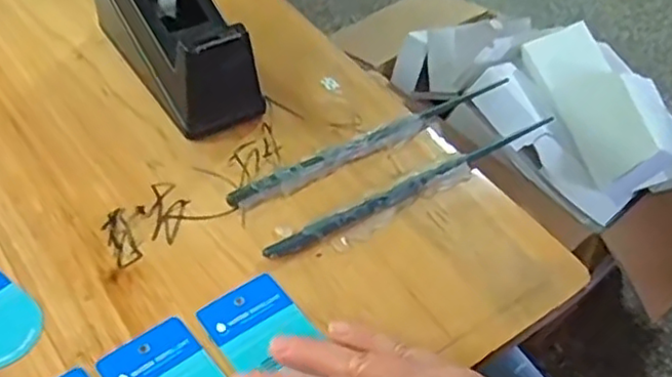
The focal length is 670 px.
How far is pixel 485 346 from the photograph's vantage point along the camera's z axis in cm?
34.8

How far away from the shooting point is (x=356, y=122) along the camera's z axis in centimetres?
46.8

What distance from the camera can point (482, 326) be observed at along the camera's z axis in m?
0.360

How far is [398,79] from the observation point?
114.7 cm

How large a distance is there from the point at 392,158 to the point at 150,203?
15.8cm

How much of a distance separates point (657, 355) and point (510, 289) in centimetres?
96.8

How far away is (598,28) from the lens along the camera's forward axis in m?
2.031

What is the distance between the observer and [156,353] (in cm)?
33.6

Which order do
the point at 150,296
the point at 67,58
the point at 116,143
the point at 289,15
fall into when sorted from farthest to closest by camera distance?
1. the point at 289,15
2. the point at 67,58
3. the point at 116,143
4. the point at 150,296

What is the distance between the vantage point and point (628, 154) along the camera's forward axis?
863 mm

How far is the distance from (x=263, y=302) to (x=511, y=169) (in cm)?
72.3

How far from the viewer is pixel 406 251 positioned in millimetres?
388

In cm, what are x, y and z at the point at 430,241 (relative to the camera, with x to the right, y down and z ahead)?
(5.7, 3.2, 39.6)

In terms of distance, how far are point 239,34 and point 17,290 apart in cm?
19.5

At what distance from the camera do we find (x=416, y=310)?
36.2 centimetres

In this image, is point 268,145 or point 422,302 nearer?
point 422,302

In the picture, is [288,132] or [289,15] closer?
[288,132]

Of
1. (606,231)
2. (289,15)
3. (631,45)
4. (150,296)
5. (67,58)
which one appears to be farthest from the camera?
(631,45)

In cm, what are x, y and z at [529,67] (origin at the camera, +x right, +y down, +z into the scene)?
(30.0, -18.7, 103.2)

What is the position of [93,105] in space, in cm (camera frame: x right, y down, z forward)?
(-16.4, -5.6, 46.0)

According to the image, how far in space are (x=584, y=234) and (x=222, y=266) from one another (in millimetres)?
712

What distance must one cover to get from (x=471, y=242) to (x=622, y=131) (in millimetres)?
579

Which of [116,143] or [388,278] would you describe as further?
[116,143]
